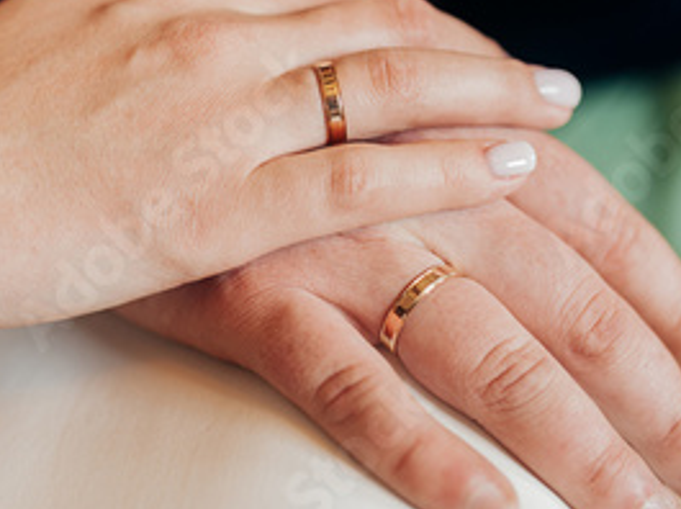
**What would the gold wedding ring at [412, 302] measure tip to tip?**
Maybe 2.0 cm.

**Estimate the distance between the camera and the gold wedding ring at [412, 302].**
The camera is 27.3 cm from the gold wedding ring at [412, 302].

